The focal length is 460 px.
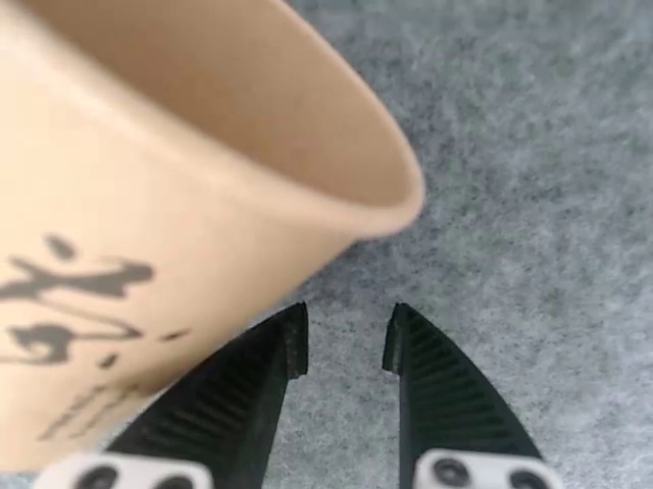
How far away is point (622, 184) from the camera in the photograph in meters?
0.113

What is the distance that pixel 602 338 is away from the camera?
0.427 ft

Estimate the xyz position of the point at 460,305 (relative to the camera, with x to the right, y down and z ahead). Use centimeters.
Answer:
(3.4, 1.7, 12.7)

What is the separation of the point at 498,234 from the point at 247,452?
79 millimetres

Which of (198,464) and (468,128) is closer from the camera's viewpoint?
(198,464)

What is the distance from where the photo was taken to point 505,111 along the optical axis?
0.107m

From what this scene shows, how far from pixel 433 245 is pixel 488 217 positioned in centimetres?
1.5

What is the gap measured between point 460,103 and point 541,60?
0.019 metres

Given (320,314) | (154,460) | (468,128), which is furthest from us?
(320,314)

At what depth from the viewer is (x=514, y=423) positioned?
85mm

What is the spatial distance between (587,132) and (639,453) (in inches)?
4.26

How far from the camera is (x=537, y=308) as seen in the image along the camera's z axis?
0.127m

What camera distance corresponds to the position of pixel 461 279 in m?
0.123

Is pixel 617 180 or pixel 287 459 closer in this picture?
pixel 617 180

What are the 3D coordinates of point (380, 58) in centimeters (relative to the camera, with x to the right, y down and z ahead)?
(1.0, -4.2, 10.3)

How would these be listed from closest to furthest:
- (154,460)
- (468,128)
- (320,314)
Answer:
1. (154,460)
2. (468,128)
3. (320,314)

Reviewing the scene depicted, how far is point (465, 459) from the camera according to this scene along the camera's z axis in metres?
0.075

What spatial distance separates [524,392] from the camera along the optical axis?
0.138 m

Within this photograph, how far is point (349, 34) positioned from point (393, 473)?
0.431ft

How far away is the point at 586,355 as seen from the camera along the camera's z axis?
0.434 ft

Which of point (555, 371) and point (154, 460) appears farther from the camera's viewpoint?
point (555, 371)

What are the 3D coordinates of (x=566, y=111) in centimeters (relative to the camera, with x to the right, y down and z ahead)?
(5.3, -3.1, 10.6)

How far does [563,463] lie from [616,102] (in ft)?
0.369
